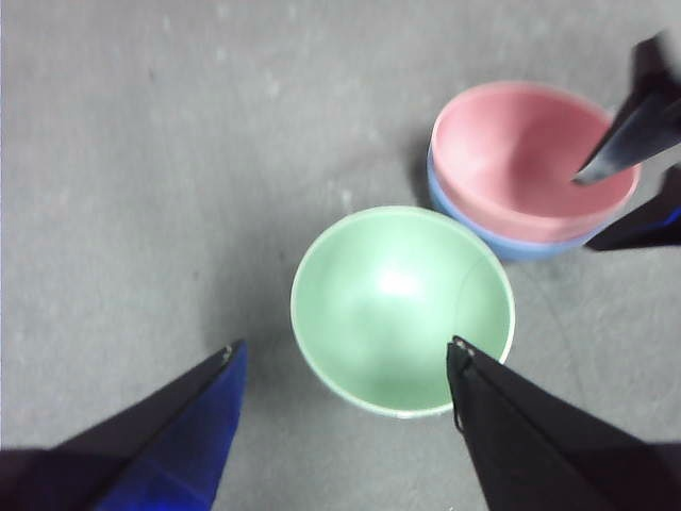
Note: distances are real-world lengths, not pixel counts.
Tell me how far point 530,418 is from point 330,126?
0.436 meters

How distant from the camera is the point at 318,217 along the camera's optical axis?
44.1 cm

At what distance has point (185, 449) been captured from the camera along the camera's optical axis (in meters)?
0.093

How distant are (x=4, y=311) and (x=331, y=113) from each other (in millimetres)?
341

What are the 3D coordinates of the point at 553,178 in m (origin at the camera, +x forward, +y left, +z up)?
(0.425, -0.180, 0.068)

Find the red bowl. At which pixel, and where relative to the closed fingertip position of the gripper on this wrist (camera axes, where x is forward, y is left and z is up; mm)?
(527, 153), offset (306, -162, 120)

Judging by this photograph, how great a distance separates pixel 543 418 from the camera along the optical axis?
8.7 centimetres

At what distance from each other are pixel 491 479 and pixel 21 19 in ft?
2.267

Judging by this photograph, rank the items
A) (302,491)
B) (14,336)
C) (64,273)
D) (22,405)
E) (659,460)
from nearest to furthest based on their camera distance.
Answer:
(659,460), (302,491), (22,405), (14,336), (64,273)

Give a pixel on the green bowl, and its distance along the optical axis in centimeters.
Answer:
[400,305], 38.7 centimeters

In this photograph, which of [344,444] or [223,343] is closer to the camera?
[344,444]

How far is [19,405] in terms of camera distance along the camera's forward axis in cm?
36.4

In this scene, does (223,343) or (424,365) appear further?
(223,343)

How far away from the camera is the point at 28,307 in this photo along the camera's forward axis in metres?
0.399

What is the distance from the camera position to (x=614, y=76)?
0.522m

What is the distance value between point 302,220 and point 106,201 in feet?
0.592

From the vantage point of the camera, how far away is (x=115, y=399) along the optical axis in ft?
1.202

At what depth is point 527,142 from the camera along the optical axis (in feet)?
1.426

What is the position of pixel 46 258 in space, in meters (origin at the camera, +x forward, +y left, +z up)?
(0.419, 0.261, -0.002)
